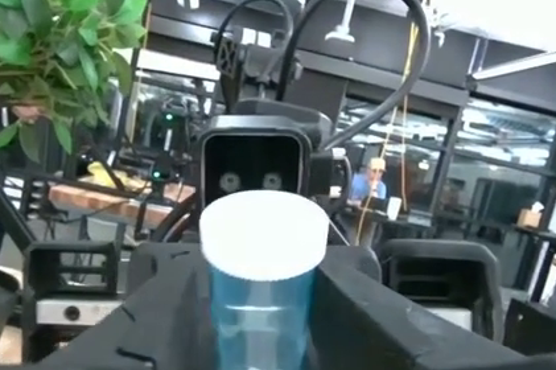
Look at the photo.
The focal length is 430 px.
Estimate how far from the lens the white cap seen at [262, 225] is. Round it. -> Looks like 9 cm.
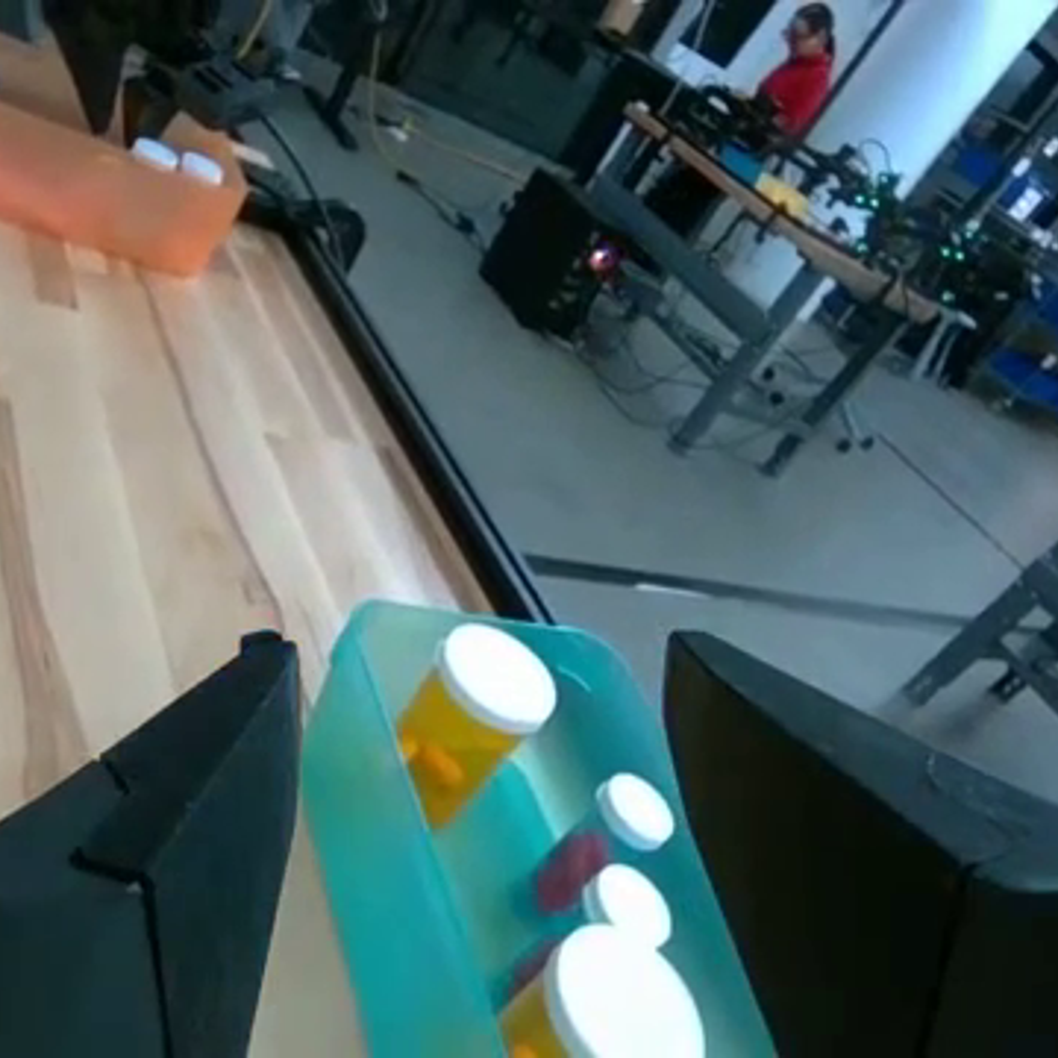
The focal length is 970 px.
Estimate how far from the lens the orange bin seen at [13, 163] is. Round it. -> Looks like 53 cm.
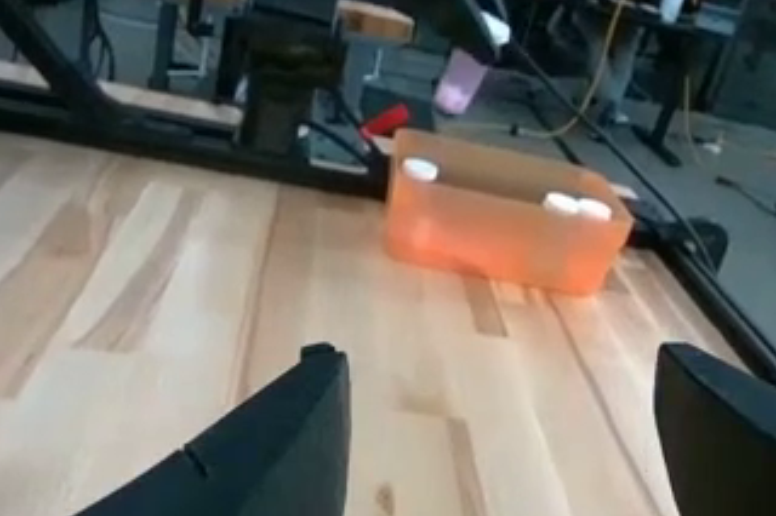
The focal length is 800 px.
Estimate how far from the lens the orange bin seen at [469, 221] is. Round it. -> Looks like 57 cm.
